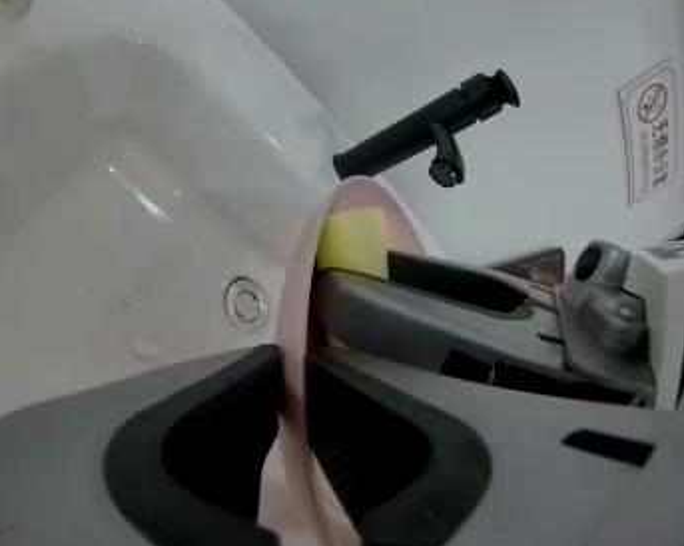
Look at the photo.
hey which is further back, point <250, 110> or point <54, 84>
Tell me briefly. That would be point <250, 110>.
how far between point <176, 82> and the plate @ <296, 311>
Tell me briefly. Approximately 212 millimeters.
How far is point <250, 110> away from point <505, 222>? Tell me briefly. About 461 millimeters apart.
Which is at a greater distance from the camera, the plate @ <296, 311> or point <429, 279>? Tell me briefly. Point <429, 279> is deeper.
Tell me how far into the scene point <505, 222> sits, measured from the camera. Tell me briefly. Depth: 504 millimeters.
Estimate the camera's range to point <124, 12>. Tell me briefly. Roughly 129 millimeters from the viewpoint.
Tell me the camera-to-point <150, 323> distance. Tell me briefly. Maybe 213 millimeters.
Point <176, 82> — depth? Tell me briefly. About 183 millimeters.
